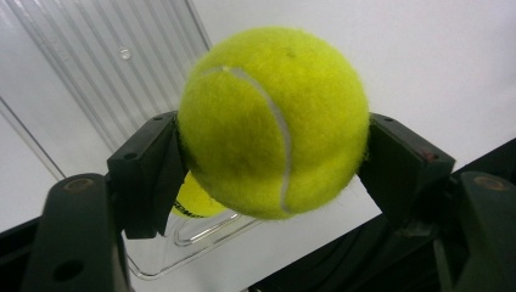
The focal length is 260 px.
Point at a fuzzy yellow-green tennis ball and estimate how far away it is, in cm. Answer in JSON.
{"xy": [273, 116], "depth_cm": 7.9}
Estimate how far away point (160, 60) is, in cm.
19.2
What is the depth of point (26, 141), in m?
0.183
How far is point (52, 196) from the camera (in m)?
0.067
